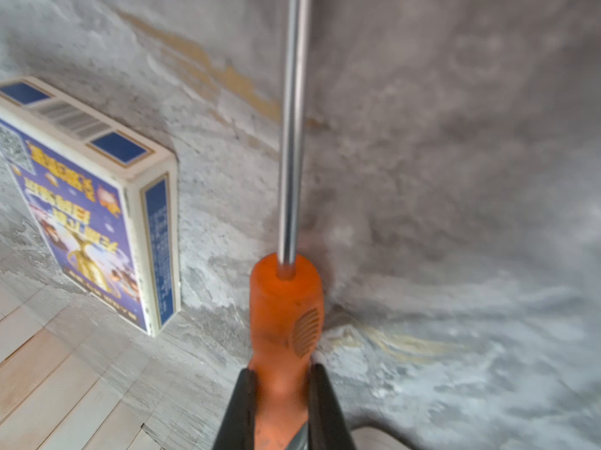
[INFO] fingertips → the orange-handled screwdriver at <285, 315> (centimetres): 3.7
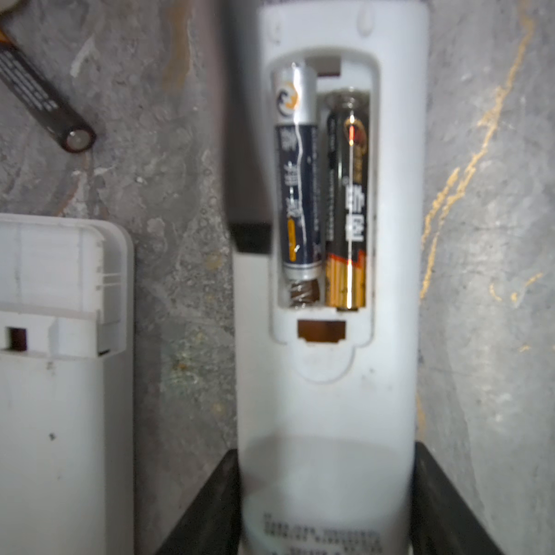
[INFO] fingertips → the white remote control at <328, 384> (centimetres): 3.4
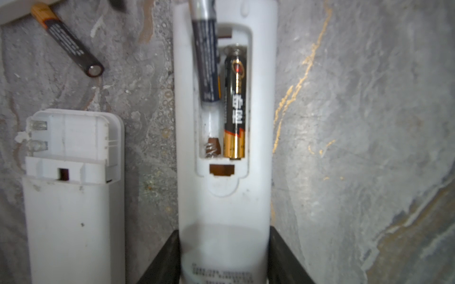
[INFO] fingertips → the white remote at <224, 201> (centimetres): 3.2
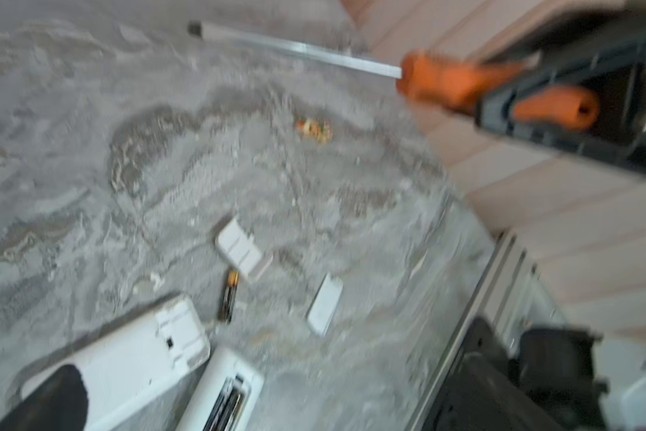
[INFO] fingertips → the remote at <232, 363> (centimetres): 25.7
